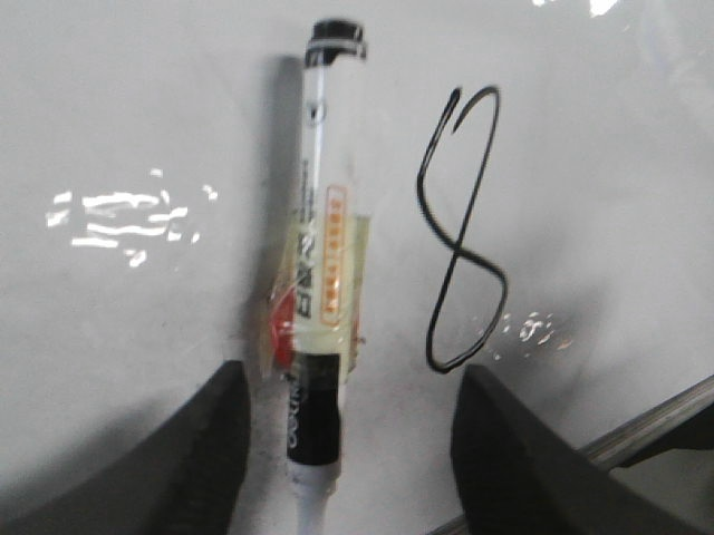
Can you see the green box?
no
